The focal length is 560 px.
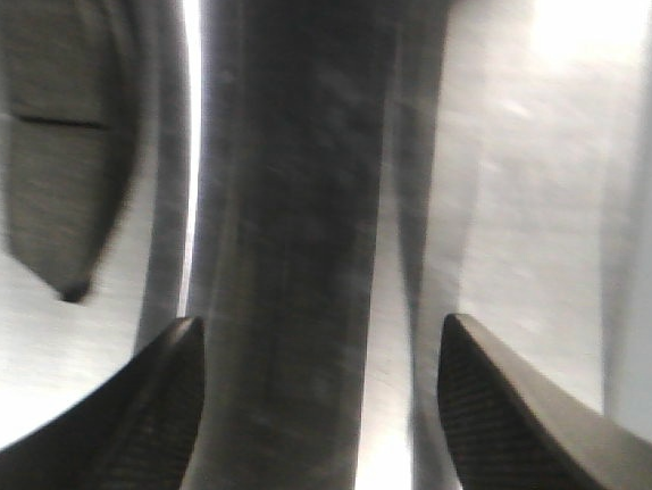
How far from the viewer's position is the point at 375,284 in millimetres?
198

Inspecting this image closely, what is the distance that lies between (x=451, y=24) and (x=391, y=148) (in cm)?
4.3

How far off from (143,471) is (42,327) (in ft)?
0.504

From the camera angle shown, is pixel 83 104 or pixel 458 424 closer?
pixel 458 424

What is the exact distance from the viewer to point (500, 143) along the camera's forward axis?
0.600 feet

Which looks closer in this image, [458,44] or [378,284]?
[458,44]

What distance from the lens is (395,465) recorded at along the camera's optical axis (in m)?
0.206

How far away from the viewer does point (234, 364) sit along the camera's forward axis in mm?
212

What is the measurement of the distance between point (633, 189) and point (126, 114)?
16.6cm

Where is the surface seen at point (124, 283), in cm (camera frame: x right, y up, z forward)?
(-7.4, -1.4, 20.7)

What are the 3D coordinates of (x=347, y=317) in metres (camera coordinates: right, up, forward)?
(0.007, -0.025, 0.196)

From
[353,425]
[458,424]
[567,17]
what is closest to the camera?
[458,424]

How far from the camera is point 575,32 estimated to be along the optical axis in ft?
0.568

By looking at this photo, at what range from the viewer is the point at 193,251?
20.2 centimetres

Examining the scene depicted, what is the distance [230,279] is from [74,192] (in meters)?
0.063

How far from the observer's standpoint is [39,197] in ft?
0.663

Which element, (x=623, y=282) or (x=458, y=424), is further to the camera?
(x=623, y=282)

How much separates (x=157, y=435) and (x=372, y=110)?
127 millimetres

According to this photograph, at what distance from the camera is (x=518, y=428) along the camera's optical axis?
8.2 cm

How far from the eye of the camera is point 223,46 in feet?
0.602

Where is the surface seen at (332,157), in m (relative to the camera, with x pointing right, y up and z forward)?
(0.002, 0.030, 0.189)

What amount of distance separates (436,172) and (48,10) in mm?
139

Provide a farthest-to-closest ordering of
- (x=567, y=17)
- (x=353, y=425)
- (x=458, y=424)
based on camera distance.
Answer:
(x=353, y=425) → (x=567, y=17) → (x=458, y=424)
